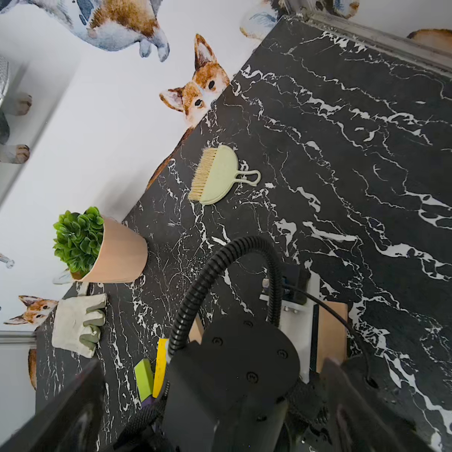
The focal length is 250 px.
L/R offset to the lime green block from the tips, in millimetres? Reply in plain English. 135 mm to the left, approximately.
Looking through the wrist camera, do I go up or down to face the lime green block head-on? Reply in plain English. The answer is down.
